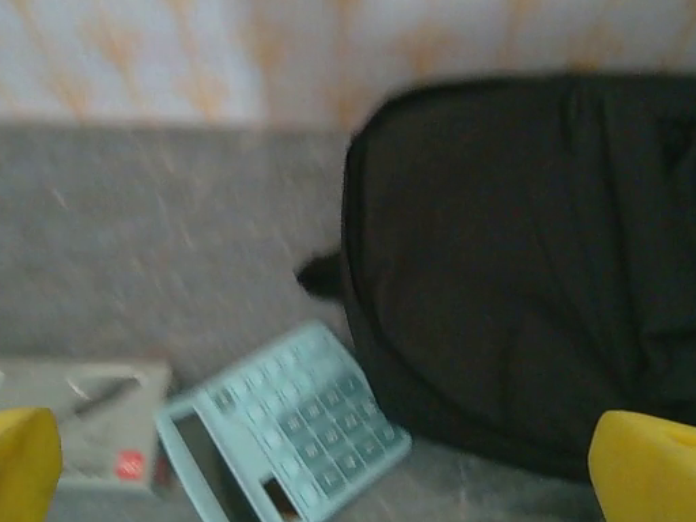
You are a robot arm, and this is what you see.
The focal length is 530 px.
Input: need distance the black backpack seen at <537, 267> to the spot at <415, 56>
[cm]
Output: 23.7
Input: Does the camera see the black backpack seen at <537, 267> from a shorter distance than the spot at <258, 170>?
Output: Yep
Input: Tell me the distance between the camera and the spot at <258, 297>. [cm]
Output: 44.7
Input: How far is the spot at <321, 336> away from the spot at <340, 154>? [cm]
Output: 19.9
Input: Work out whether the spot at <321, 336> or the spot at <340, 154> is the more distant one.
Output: spot at <340, 154>
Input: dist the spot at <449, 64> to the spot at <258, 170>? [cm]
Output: 20.4
